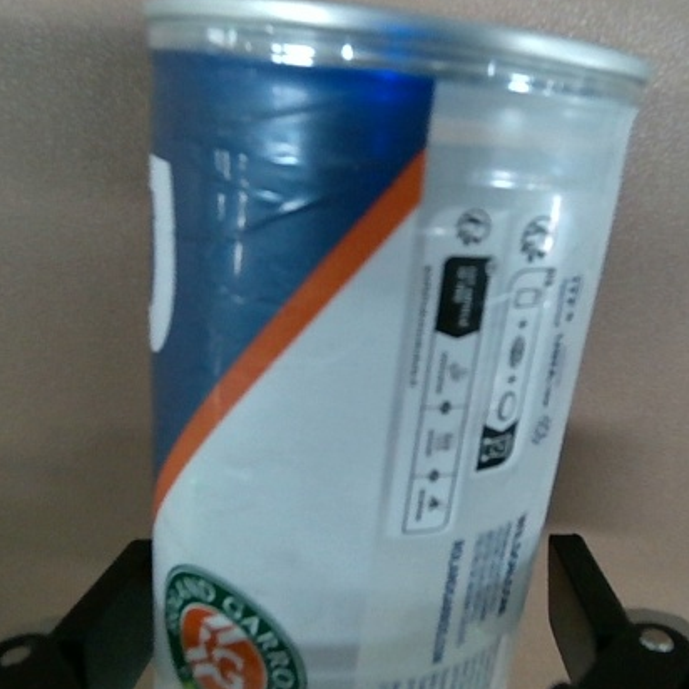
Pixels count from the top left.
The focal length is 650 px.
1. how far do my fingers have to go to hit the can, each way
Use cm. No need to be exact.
right 1, up 7, back 7
